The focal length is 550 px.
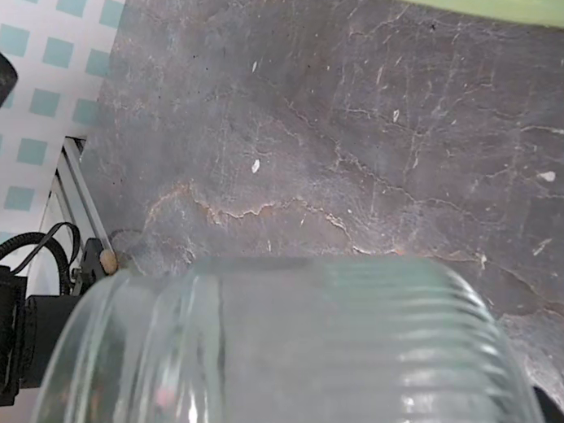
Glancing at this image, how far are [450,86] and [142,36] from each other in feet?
1.230

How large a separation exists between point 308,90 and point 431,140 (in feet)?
0.293

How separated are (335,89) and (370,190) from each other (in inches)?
2.18

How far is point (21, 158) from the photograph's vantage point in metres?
0.668

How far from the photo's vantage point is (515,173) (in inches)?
7.22

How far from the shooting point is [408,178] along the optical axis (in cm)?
22.2

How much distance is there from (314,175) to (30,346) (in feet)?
0.786

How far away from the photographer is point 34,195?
696mm

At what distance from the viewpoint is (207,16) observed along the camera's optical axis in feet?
1.293

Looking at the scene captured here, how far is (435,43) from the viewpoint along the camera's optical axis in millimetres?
216

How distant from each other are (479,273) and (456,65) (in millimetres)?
74

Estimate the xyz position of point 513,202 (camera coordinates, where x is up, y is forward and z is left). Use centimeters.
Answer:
(0.4, 18.3, -7.7)

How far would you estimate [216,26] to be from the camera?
37.9 cm

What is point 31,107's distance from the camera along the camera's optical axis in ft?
2.123

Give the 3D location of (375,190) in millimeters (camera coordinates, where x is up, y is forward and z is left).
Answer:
(10, 237, -41)

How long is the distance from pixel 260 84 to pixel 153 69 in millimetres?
184

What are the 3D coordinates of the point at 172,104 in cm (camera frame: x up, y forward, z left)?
(8.1, 42.7, 8.6)

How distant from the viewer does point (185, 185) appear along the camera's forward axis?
15.30 inches
